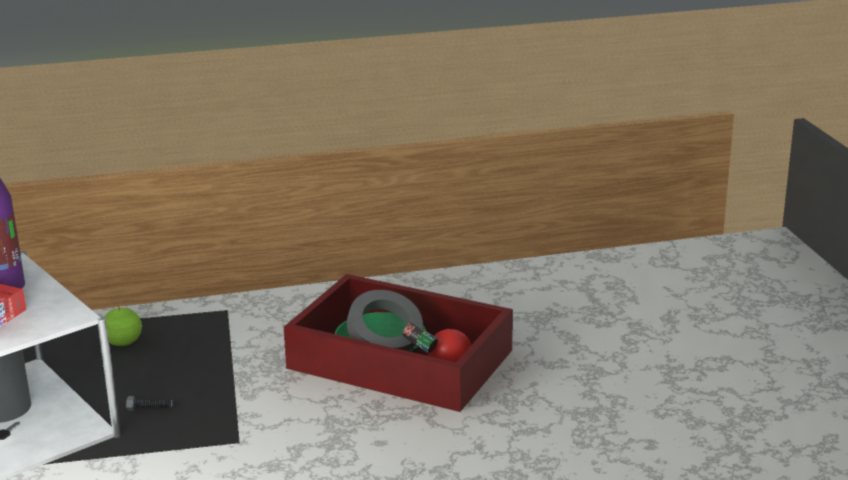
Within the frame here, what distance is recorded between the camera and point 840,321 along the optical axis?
7.149 ft

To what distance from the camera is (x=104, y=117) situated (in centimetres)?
563.3

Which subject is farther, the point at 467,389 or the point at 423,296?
the point at 423,296

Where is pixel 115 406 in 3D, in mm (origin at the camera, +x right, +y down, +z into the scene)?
(-439, 237, 1879)

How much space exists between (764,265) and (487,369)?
25.21 inches

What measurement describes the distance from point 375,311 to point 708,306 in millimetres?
564

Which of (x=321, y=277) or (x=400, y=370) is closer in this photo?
(x=400, y=370)

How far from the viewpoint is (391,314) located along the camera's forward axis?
84.53 inches

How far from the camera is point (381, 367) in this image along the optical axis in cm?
198.1

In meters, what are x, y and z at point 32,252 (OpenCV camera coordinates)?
(-0.740, 0.024, 2.493)

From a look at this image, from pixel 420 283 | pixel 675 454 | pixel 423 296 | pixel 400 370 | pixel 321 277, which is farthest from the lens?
pixel 321 277

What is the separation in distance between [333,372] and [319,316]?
120 mm

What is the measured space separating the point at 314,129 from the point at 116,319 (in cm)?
340.3

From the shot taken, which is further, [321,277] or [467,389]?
[321,277]

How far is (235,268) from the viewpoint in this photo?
2605 millimetres

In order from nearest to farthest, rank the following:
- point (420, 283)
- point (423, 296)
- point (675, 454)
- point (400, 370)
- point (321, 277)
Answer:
point (675, 454)
point (400, 370)
point (423, 296)
point (420, 283)
point (321, 277)

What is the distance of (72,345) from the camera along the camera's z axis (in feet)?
7.035

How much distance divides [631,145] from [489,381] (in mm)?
852

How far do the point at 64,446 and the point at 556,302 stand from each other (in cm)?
85.1

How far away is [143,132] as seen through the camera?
17.912 ft

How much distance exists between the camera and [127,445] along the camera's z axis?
6.171ft

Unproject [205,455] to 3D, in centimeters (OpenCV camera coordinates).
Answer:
(-30.7, 30.3, 185.6)

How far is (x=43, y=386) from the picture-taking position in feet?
6.622
